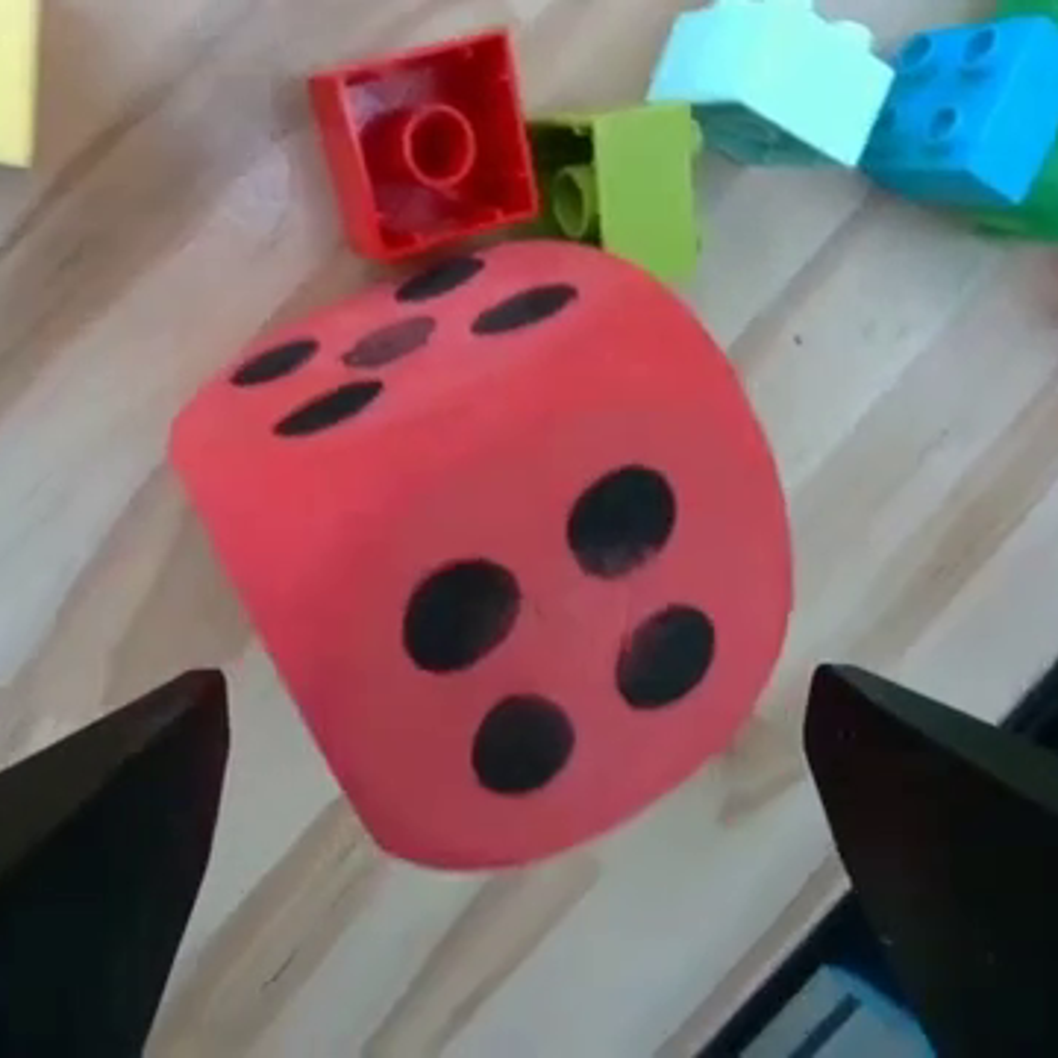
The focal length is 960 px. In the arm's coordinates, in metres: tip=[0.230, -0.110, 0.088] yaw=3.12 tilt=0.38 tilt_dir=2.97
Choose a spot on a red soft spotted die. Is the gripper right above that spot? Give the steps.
Red soft spotted die: at (492, 545)
Where the gripper would land: (476, 643)
Error right in the image ≈ 0.003 m
Error up in the image ≈ 0.013 m
Image right, in the arm's axes = (cos(yaw), sin(yaw)) = (cos(3.12), sin(3.12)) = (-1.000, 0.022)
Image up, in the arm's axes = (-sin(yaw), cos(yaw)) = (-0.022, -1.000)
Move = error right × image right + error up × image up = 0.003 × (-1.000, 0.022) + 0.013 × (-0.022, -1.000) = (-0.003, -0.013) m
New position = tip + move = (0.230, -0.110) + (-0.003, -0.013) = (0.227, -0.123) m
Distance to move = √((-0.003)² + (-0.013)²) = 0.013 m
Lined up (within 0.02 m)? 0.013 < 0.02, so yes
